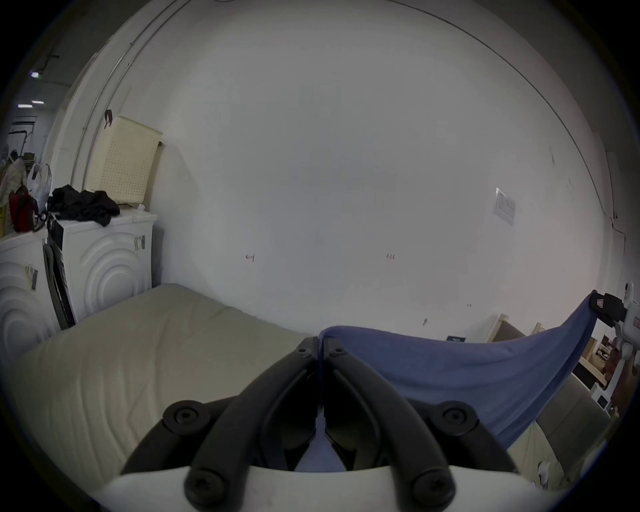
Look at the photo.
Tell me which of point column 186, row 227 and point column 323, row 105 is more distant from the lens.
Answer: point column 186, row 227
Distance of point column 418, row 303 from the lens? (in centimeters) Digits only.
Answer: 89.0
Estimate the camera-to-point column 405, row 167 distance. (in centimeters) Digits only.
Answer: 77.6
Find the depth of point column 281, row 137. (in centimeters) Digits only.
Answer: 78.2
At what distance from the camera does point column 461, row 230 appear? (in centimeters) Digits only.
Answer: 80.8
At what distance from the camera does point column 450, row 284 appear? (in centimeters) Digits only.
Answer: 86.3
